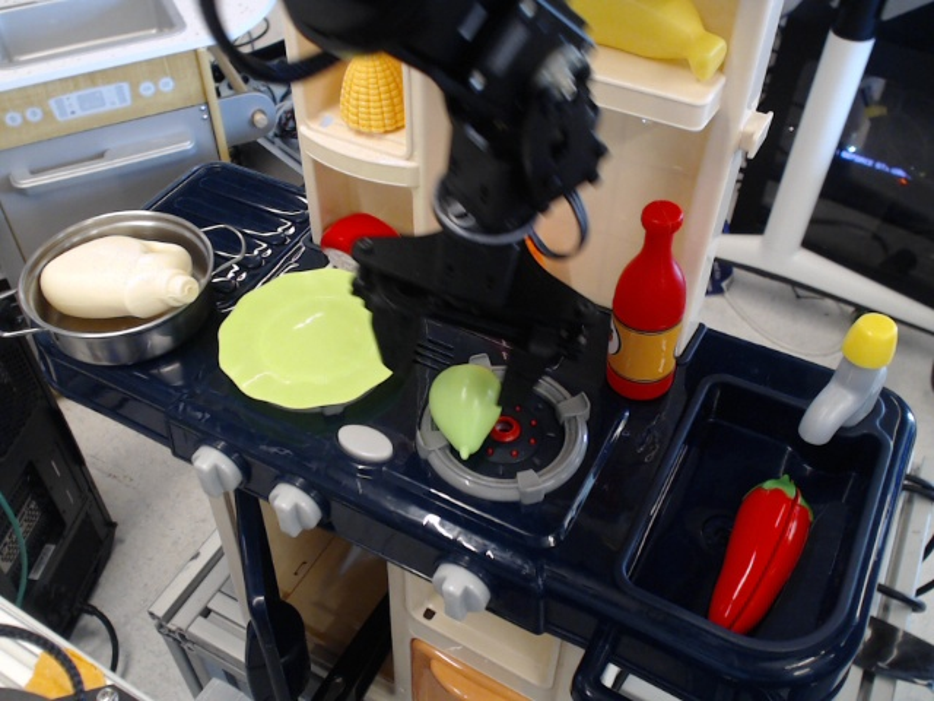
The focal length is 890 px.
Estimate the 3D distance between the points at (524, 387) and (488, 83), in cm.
17.0
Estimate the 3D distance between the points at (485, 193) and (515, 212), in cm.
1.6
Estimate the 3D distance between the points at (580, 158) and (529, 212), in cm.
2.9
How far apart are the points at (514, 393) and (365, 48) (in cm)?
21.4
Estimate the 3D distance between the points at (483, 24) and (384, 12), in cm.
4.8
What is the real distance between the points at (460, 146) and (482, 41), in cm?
6.8
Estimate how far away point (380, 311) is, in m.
0.367
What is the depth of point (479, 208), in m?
0.308
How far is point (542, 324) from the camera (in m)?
0.360
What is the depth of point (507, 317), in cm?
36.9
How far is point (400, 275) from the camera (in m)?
0.354
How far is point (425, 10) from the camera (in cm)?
19.1
